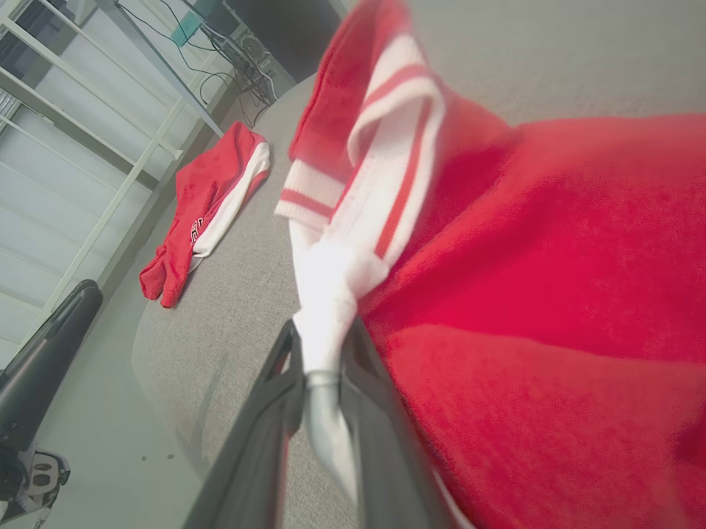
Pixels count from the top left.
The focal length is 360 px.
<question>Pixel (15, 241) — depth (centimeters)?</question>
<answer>180.9 centimeters</answer>
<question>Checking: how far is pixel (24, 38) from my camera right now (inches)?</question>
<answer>65.0 inches</answer>
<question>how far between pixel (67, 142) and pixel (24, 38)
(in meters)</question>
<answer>0.500 meters</answer>
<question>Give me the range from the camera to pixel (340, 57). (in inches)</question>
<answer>4.1 inches</answer>
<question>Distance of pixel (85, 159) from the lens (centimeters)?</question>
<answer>199.1 centimeters</answer>
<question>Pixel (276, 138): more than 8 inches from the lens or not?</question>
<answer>yes</answer>
